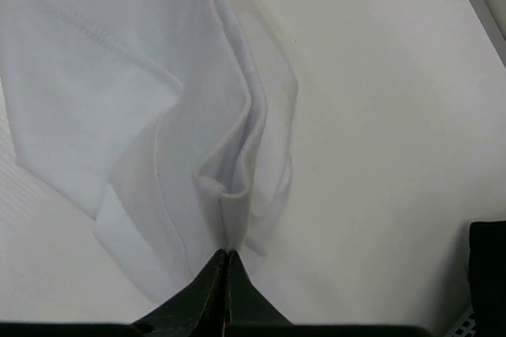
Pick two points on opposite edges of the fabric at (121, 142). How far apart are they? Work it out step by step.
True size ≈ 20.2 cm
Edges: (14, 142), (288, 142)
Apparent size = 288 - 14 = 274 px
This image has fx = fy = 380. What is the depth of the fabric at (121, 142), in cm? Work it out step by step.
Distance from the camera = focal length · true size / apparent size = 380 · 20.2 / 274 = 28.0 cm
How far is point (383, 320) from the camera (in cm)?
37.4
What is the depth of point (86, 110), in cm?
26.4
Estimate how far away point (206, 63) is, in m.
0.257
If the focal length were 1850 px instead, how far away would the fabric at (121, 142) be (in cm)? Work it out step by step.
Distance from the camera = focal length · true size / apparent size = 1850 · 20.2 / 274 = 136.4 cm
